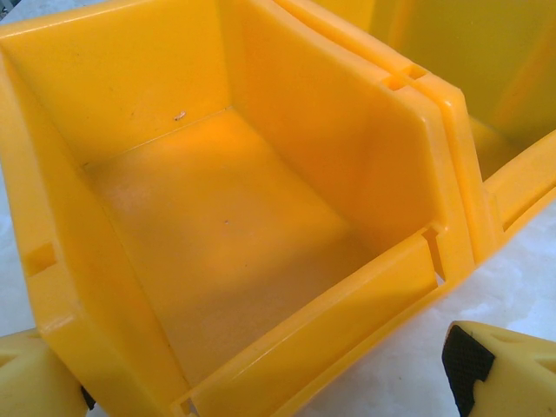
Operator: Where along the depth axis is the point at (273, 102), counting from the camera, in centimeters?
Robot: The distance between the lens and the point at (273, 102) is 18.0 centimeters.
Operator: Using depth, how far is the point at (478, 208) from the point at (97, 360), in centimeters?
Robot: The estimated distance from the point at (97, 360) to the point at (478, 208) is 12.0 centimeters.
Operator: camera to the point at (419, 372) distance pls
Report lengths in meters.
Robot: The range from the camera to the point at (419, 372) is 0.134 meters.
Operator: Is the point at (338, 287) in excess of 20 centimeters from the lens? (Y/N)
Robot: N
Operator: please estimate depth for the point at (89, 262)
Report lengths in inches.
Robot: The depth of the point at (89, 262) is 3.8 inches.
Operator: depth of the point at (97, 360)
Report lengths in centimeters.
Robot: The point at (97, 360) lies at roughly 7.3 centimeters from the camera.
